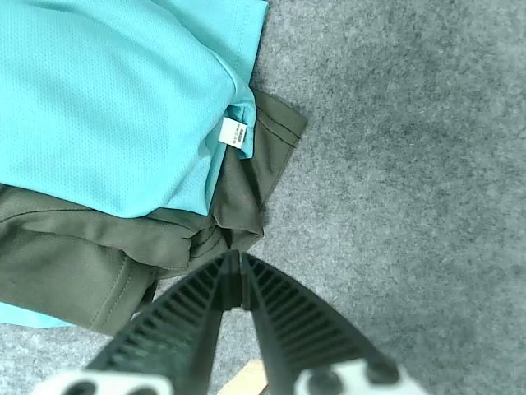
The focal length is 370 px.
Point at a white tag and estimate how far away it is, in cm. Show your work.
Position in the image: (237, 134)
Opposite edges: (229, 145), (236, 121)
Apparent size = sqrt((236 - 229)**2 + (145 - 121)**2) = 25 px
Actual size ~ 1.3 cm
Distance from the camera = focal length * actual size / apparent size = 370 * 1.3 / 25 = 19.2 cm
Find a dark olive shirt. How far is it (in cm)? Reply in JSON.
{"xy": [75, 256], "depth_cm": 18.5}
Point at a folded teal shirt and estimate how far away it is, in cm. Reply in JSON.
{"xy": [108, 108], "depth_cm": 16.9}
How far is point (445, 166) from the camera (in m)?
0.215
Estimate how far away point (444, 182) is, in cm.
21.7
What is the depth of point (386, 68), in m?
0.207
